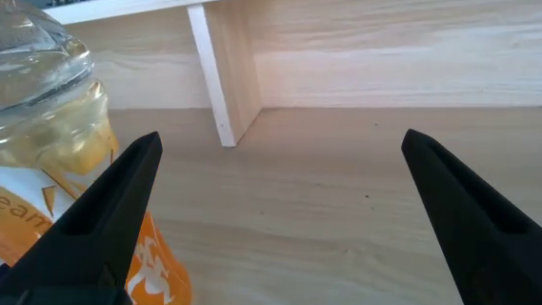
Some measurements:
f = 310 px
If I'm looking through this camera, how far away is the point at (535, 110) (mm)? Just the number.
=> 333
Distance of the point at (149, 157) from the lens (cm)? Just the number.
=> 10.7
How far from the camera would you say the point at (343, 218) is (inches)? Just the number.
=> 9.6
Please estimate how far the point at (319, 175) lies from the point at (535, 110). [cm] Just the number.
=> 24.5
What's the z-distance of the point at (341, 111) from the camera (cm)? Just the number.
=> 39.9
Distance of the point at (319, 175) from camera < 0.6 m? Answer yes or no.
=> Yes
